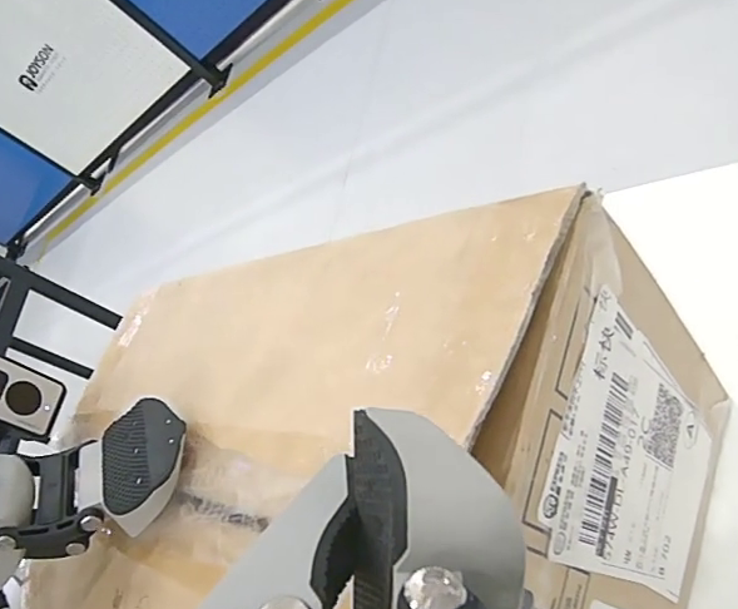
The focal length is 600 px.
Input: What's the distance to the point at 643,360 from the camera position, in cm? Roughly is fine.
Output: around 21cm
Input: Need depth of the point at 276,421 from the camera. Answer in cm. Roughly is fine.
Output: around 23cm
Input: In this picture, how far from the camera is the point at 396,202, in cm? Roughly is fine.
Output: around 165cm
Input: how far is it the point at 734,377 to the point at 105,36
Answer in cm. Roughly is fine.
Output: around 300cm
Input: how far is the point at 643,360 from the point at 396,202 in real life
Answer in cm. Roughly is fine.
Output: around 146cm
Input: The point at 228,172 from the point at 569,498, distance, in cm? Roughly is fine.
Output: around 240cm
